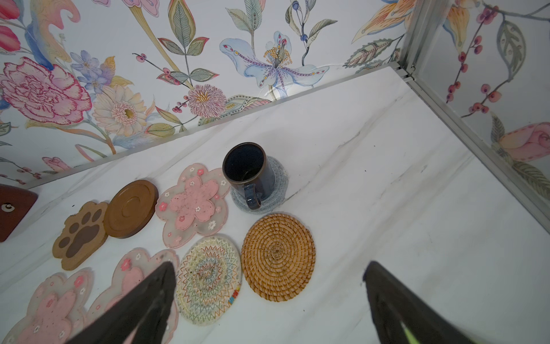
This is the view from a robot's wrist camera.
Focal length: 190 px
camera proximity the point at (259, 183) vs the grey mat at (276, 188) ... the point at (259, 183)
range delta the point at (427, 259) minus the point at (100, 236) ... -12.8 cm
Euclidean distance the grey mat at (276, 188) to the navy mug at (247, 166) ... 6.0 cm
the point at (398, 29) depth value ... 39.8 cm
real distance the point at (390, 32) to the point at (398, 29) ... 1.5 cm
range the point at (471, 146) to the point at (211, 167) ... 44.1 cm
